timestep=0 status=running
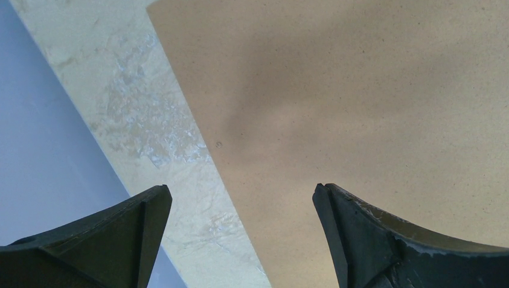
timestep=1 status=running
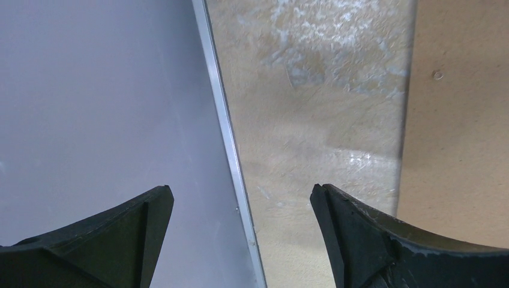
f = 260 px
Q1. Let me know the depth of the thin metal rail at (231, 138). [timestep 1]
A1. I'd say 20.7 cm.

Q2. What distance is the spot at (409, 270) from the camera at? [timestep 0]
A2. Roughly 6.5 cm.

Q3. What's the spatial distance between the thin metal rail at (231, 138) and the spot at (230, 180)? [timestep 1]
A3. Estimated: 4.5 cm.

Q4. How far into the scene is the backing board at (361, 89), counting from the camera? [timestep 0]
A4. Roughly 18.2 cm from the viewpoint.

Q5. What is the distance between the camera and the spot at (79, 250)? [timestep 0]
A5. 7.4 cm.

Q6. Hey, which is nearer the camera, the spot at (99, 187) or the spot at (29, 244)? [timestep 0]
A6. It looks like the spot at (29, 244) is nearer.

